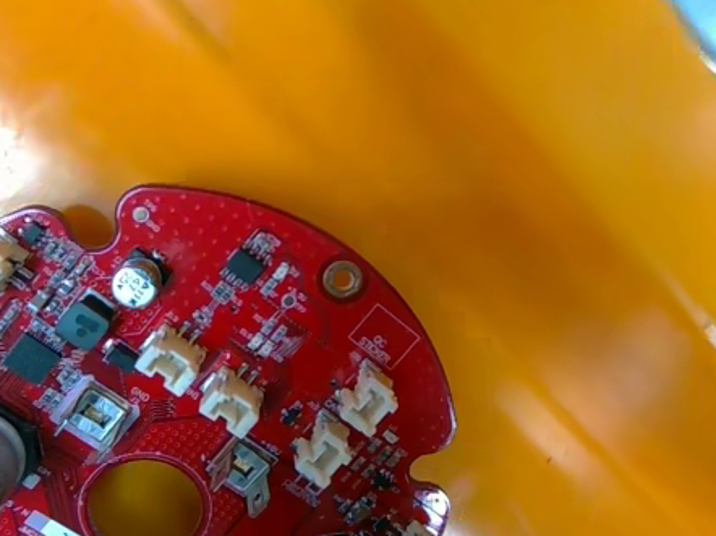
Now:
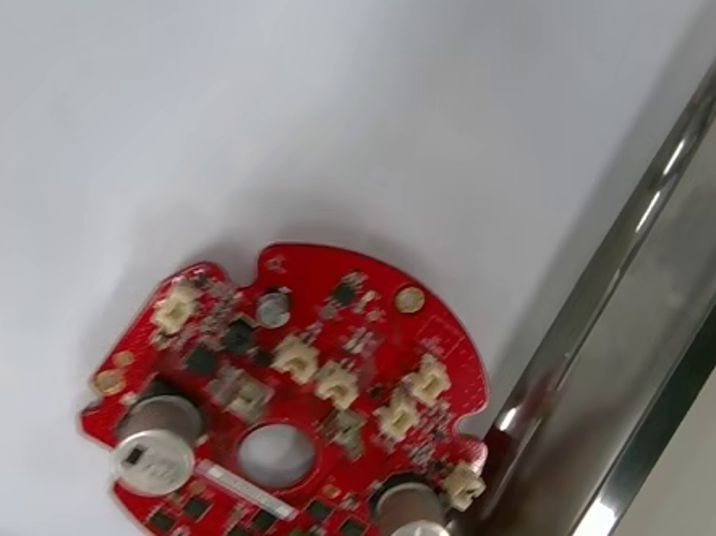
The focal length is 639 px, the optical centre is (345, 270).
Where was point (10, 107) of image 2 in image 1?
out of view
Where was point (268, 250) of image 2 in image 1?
moved
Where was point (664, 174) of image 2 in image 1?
out of view
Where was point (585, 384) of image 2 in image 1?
out of view
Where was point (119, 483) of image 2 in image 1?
out of view
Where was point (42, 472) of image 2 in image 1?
out of view
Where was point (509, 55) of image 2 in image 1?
out of view
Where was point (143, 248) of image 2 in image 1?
out of view
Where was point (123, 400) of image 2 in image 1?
out of view
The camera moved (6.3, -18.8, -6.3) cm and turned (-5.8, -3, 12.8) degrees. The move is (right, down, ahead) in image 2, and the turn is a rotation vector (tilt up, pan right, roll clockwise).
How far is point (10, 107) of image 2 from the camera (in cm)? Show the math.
Match in image 1: out of view, so can't triangulate
Depth ≈ 13.1 cm
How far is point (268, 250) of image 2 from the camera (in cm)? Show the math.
Match in image 1: it moved, so can't triangulate
Depth ≈ 13.5 cm
